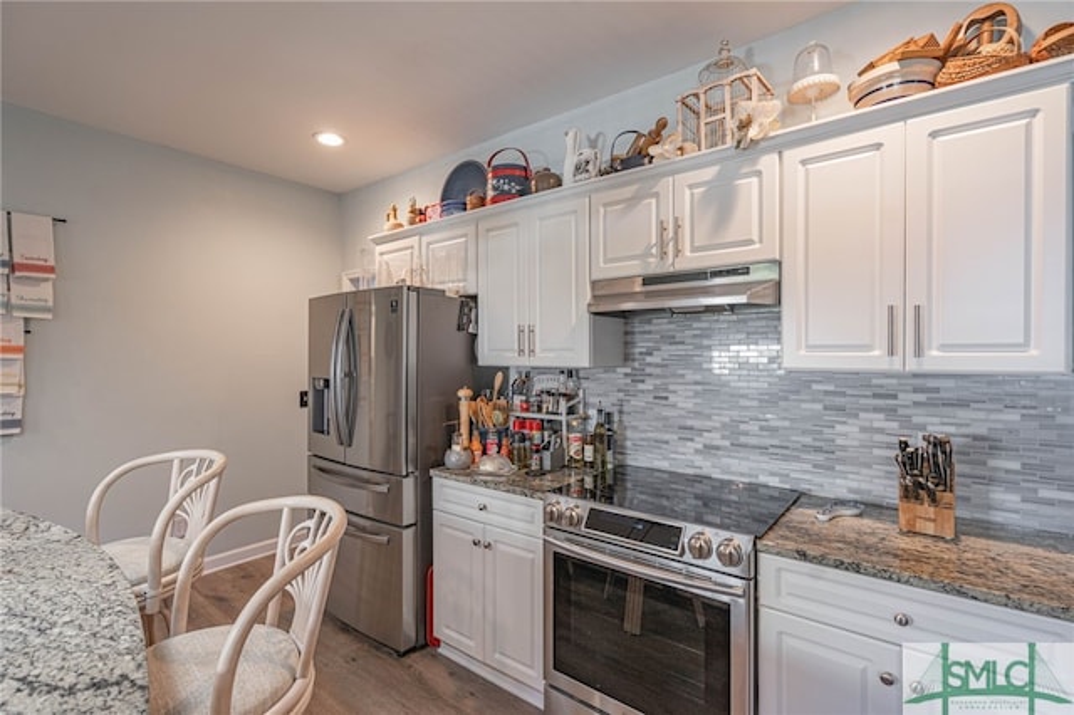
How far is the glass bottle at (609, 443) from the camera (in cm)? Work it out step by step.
Opposite edges: (609, 410), (609, 484)
Real size ≈ 36.2 cm
Apparent size = 484 - 410 = 74 px
Focal length ≈ 520 px
Depth = focal length × real size / apparent size = 520 × 36.2 / 74 = 254.4 cm
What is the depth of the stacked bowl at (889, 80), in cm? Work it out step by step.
Opposite edges: (848, 91), (941, 66)
Real size ≈ 30.0 cm
Apparent size = √((941 - 848)² + (91 - 66)²) = 96 px
Depth = focal length × real size / apparent size = 520 × 30.0 / 96 = 162.5 cm
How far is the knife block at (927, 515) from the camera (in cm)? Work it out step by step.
Opposite edges: (897, 515), (955, 515)
Real size ≈ 17.4 cm
Apparent size = 955 - 897 = 58 px
Depth = focal length × real size / apparent size = 520 × 17.4 / 58 = 156.0 cm
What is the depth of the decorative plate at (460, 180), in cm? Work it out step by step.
Opposite edges: (443, 184), (487, 184)
Real size ≈ 27.1 cm
Apparent size = 487 - 443 = 44 px
Depth = focal length × real size / apparent size = 520 × 27.1 / 44 = 320.3 cm
